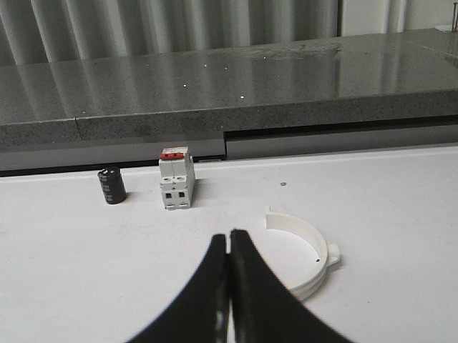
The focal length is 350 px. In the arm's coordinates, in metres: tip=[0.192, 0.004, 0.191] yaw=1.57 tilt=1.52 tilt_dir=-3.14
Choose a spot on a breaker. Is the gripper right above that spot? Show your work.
Breaker: pixel (175, 161)
Where the gripper would land: below the image
Gap right in the image ≈ -0.080 m
Gap up in the image ≈ 0.332 m
Image right, in the arm's axes = (cos(yaw), sin(yaw)) = (cos(1.57), sin(1.57)) = (0.001, 1.000)
Image up, in the arm's axes = (-sin(yaw), cos(yaw)) = (-1.000, 0.001)
Move = gap right · image right + gap up · image up = -0.080 · (0.001, 1.000) + 0.332 · (-1.000, 0.001) = (-0.332, -0.080) m
Goal = tip + move = (0.192, 0.004) + (-0.332, -0.080) = (-0.140, -0.076) m
Length of the move = √((-0.332)² + (-0.080)²) = 0.342 m
Lined up (within 0.02 m)? 0.342 ≥ 0.02, so no
